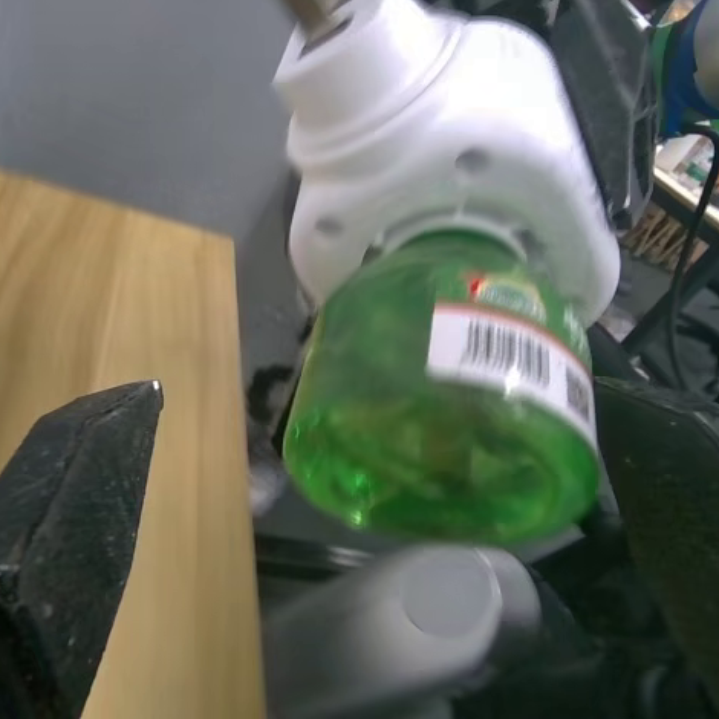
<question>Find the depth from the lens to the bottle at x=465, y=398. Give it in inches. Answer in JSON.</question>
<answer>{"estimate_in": 3.0}</answer>
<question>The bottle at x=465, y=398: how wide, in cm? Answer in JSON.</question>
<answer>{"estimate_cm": 4.3}</answer>
